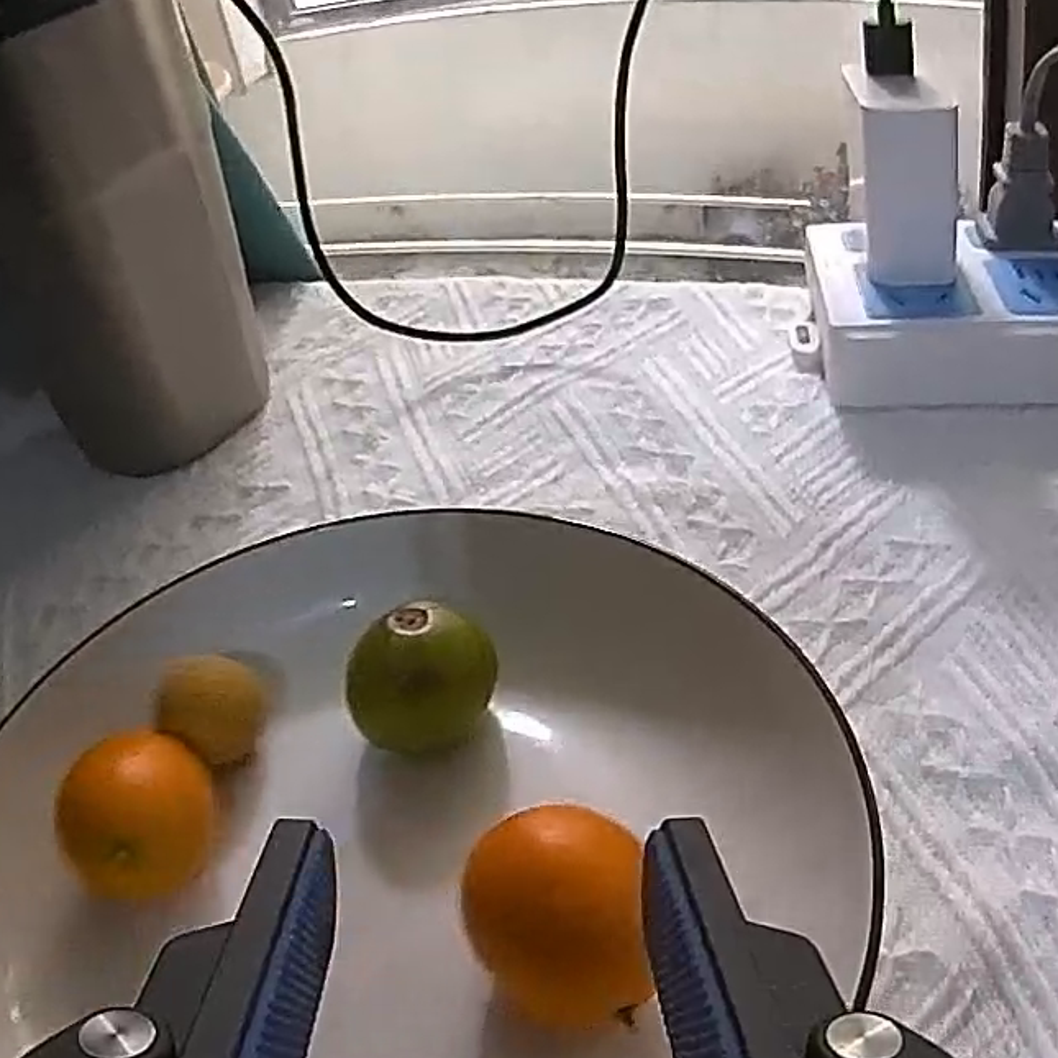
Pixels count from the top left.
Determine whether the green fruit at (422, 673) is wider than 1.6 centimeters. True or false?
True.

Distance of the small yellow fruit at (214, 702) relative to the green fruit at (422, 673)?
Approx. 4.6 centimeters.

